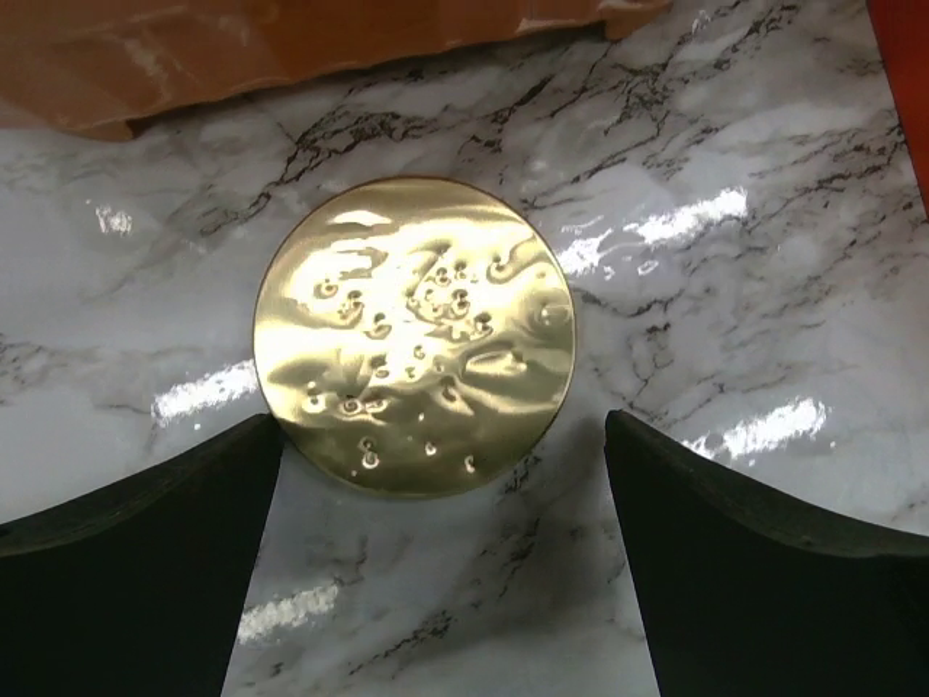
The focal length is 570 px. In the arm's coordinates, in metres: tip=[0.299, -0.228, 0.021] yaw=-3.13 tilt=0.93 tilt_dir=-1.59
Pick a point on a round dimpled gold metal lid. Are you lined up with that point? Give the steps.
Round dimpled gold metal lid: pixel (414, 334)
Where the gripper would land if lowered vertically: (443, 427)
Gap right in the image ≈ -0.007 m
Gap up in the image ≈ 0.024 m
Image right, in the arm's axes = (cos(yaw), sin(yaw)) = (cos(-3.13), sin(-3.13)) = (-1.000, -0.012)
Image up, in the arm's axes = (-sin(yaw), cos(yaw)) = (0.012, -1.000)
Move = gap right × image right + gap up × image up = -0.007 × (-1.000, -0.012) + 0.024 × (0.012, -1.000) = (0.007, -0.024) m
Target = tip + move = (0.299, -0.228) + (0.007, -0.024) = (0.306, -0.252) m
Distance to move = √(0.007² + (-0.024)²) = 0.025 m
Lined up (within 0.02 m)? 0.025 ≥ 0.02, so no
